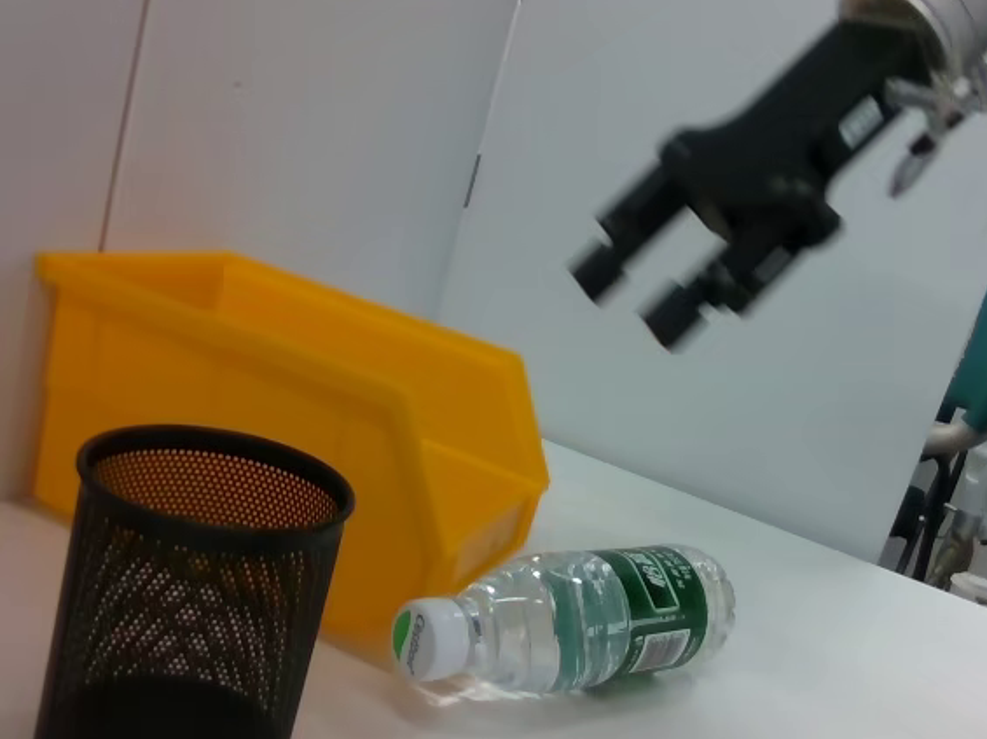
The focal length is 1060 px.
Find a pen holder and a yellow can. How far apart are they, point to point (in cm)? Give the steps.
Pen holder: at (186, 638), depth ~ 31.1 cm
Yellow can: at (297, 393), depth ~ 44.1 cm
Gap across the image ~ 7.4 cm
Depth gap = 44.1 - 31.1 = 13.0 cm
Total distance = sqrt(gap across the image**2 + depth gap**2) = sqrt(7.4**2 + 13.0**2) = 15.0 cm
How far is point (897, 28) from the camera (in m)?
0.445
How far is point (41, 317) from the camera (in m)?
0.481
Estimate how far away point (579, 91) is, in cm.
82.2
